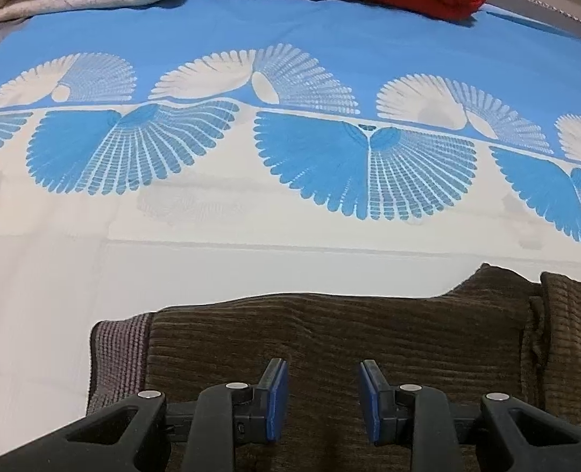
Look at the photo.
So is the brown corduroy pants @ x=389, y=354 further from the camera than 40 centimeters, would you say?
Nope
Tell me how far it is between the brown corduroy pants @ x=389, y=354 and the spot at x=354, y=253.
Close to 11.0 centimeters.
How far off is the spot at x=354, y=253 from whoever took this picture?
35.8 centimeters or so.
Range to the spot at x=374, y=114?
The spot at x=374, y=114 sits about 49.1 centimeters away.
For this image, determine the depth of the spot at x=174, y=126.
About 44.4 centimeters from the camera.
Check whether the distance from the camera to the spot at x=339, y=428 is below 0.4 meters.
Yep
